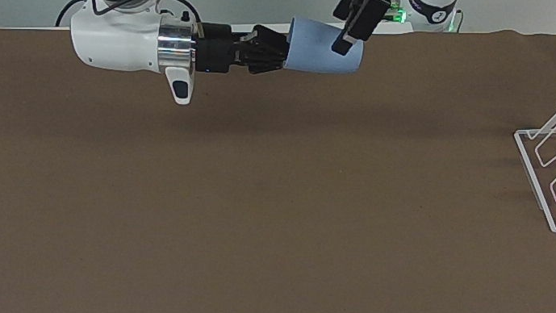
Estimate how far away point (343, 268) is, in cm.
89.8
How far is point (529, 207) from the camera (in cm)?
96.9
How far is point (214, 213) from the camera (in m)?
0.95
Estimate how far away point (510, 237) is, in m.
0.93
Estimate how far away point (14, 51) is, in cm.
118.9
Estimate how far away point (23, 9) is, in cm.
194.0
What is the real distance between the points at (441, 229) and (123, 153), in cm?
65.1
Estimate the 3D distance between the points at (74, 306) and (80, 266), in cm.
7.1
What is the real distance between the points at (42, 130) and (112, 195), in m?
0.23
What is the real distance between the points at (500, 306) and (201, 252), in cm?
53.3
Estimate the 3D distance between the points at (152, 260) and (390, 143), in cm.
53.6
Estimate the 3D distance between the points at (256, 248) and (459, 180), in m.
0.43
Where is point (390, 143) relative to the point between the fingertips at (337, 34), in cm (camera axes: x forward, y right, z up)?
35.4, 16.2, -16.6
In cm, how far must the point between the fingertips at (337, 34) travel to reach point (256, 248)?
43.2
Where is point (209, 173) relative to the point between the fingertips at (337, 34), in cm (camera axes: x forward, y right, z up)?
30.3, -21.8, -22.5
